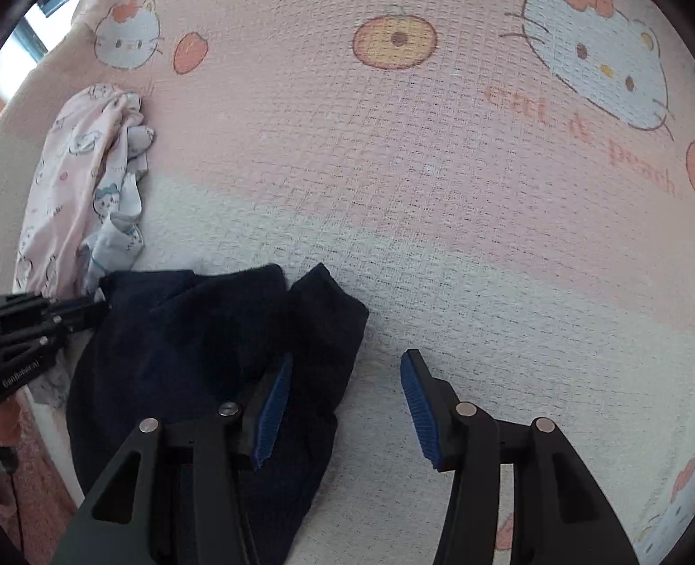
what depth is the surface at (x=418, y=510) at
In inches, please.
That's 4.5 inches.

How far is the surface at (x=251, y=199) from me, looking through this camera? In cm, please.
Roughly 18.1 centimeters from the viewpoint.

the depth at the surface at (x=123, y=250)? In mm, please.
Somewhere near 168 millimeters.

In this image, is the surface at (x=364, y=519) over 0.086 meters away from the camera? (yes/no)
yes

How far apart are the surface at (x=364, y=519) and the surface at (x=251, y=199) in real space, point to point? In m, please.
Best guess: 0.219 meters.

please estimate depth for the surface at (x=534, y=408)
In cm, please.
Around 11.5 centimeters.

